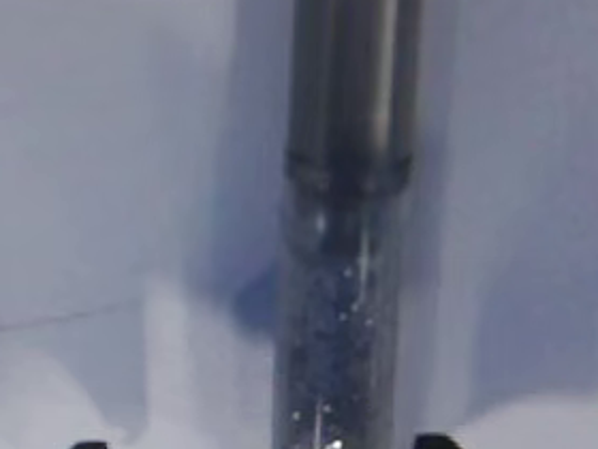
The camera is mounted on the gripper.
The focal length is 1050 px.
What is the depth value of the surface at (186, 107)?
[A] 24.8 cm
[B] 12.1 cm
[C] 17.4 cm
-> [B] 12.1 cm
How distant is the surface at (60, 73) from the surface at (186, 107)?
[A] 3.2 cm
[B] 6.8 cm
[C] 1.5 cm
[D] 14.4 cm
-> [C] 1.5 cm
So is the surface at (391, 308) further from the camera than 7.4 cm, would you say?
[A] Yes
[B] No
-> [A] Yes
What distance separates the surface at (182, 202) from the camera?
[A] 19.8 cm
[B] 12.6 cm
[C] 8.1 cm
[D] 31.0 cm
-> [B] 12.6 cm
